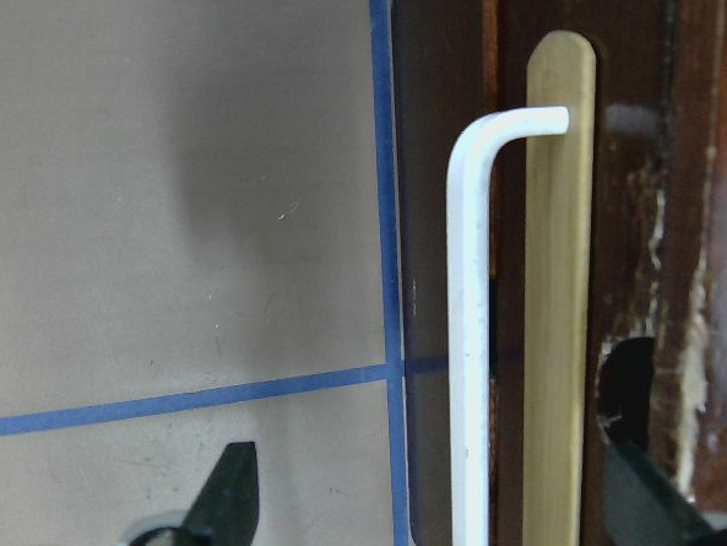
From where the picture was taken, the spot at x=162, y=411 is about 0.32 m away.
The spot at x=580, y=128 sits 0.15 m from the camera.
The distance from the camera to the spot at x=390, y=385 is 0.35 m.
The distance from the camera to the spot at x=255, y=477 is 0.14 m.
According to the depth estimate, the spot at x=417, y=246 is 0.30 m from the camera.
